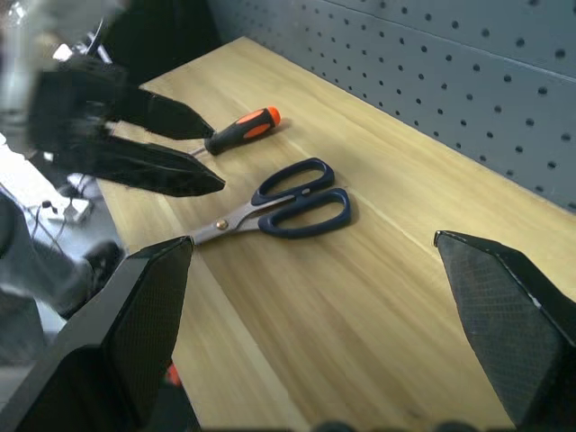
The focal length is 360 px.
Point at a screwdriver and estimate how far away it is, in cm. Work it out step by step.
Pixel: (258, 121)
Edge pixels: (206, 150), (278, 111)
Apparent span = √((278 − 206)² + (150 − 111)²) = 82 px
Physical span ≈ 8.7 cm
Depth = focal length × physical span ÷ apparent span = 360 × 8.7 ÷ 82 = 38.2 cm
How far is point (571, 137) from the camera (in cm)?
22.5
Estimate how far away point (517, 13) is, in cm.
21.2
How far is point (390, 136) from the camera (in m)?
0.345
